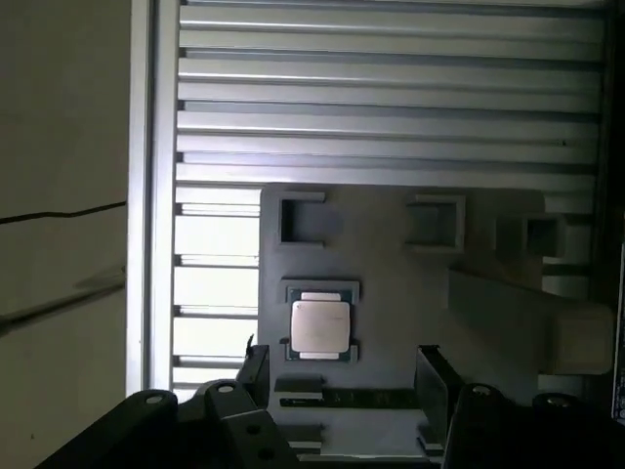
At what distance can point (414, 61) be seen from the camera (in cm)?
29.5

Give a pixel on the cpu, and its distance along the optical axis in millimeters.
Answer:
[320,325], 280 millimeters

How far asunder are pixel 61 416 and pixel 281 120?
1.288 metres

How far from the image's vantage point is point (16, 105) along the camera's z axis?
1103mm

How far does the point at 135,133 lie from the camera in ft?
0.966

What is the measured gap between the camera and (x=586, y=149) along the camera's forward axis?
0.973ft

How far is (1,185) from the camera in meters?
1.103

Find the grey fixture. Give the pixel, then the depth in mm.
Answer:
(391, 283), 295 mm

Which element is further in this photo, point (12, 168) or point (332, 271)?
point (12, 168)

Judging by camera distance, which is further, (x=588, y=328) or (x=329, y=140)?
(x=329, y=140)

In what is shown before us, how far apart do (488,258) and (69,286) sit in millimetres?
1189

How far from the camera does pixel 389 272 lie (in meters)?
0.294

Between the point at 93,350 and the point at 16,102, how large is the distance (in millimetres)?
755

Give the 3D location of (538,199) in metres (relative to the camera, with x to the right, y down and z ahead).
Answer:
(0.174, -0.030, 0.295)

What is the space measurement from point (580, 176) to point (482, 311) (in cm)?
15.6

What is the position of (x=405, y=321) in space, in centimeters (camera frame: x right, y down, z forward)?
(7.1, 6.3, 29.6)

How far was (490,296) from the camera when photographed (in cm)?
21.9

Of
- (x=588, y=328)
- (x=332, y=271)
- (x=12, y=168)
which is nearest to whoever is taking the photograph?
(x=588, y=328)

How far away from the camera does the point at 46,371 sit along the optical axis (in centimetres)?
113.4
